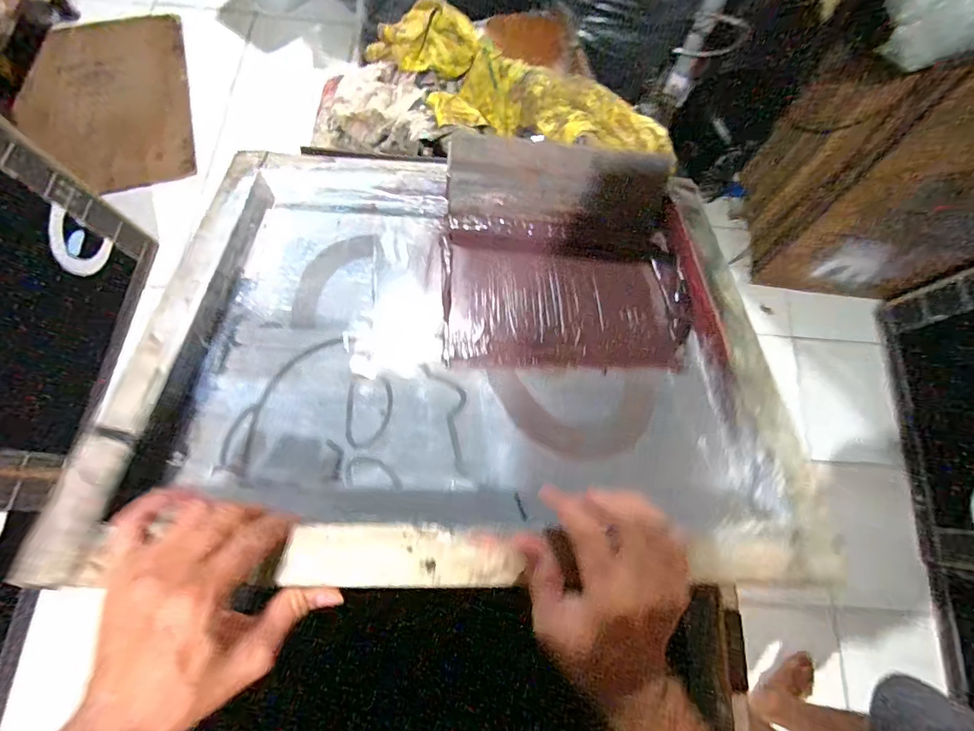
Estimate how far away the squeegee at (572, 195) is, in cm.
50.3
